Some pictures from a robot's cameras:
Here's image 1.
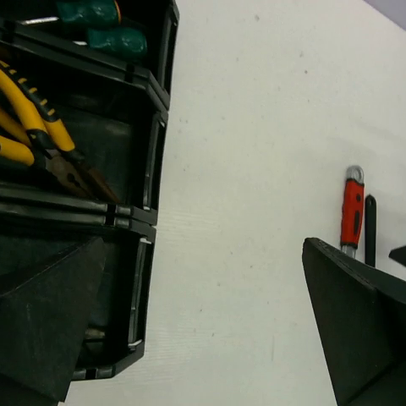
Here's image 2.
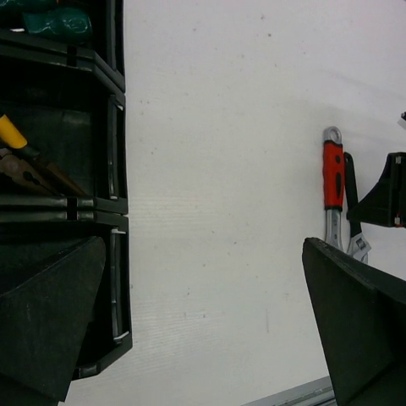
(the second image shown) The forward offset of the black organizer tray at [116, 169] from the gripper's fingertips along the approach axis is 13.7 cm.
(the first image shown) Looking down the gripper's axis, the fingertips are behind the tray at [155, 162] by 15.8 cm.
